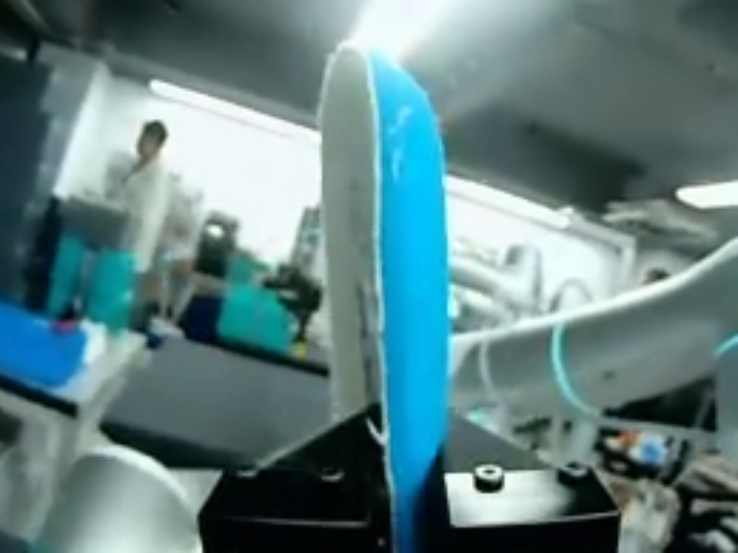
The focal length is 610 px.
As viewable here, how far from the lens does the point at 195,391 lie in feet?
5.71

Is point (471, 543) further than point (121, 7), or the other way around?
point (121, 7)

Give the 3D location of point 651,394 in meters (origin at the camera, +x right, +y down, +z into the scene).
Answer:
(0.230, 0.104, 0.455)

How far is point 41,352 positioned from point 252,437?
22.40 inches

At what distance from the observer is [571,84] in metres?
3.50

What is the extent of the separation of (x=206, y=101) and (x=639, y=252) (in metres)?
3.97

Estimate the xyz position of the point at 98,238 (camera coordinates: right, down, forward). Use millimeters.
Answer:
(-894, -106, 1848)

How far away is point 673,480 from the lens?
1.94 meters

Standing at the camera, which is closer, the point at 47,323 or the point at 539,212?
the point at 47,323

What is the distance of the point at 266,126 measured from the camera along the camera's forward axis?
4990mm

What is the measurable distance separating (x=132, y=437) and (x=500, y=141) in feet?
12.92

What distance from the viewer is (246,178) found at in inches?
197.73

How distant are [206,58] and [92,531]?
4.79m

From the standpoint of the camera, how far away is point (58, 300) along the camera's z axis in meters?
1.76

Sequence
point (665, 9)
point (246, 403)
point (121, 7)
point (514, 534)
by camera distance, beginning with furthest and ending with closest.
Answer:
point (121, 7) > point (665, 9) > point (246, 403) > point (514, 534)

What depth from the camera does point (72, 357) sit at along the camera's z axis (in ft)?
4.48

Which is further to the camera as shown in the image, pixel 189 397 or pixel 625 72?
pixel 625 72

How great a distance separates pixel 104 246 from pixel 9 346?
65.1 cm

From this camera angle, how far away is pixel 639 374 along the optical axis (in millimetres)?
443

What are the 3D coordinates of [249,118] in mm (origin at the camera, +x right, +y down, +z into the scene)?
(-1030, -1324, 4940)

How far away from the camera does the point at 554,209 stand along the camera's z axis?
15.537ft

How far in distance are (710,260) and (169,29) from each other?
4.88 metres

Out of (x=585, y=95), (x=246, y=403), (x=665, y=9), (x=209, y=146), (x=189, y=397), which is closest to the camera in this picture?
(x=189, y=397)
